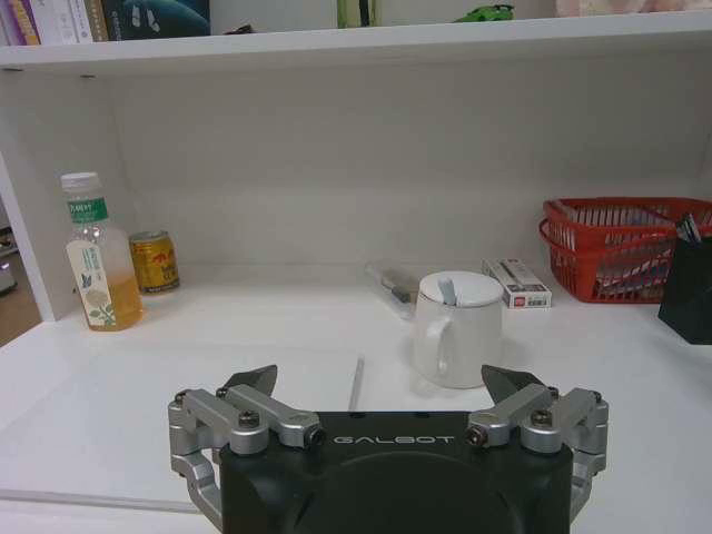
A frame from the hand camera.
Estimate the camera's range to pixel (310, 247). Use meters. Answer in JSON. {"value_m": 0.793}
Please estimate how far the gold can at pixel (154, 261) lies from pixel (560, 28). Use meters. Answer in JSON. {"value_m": 0.609}
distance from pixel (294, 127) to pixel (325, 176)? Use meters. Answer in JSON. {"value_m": 0.094}
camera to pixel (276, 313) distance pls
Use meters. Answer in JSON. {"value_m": 0.621}
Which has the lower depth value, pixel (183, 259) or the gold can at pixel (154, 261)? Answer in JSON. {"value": "gold can at pixel (154, 261)"}
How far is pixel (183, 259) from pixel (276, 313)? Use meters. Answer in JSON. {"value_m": 0.306}
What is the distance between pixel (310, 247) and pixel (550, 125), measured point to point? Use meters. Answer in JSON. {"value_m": 0.443}
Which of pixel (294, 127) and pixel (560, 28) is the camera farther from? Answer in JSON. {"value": "pixel (294, 127)"}
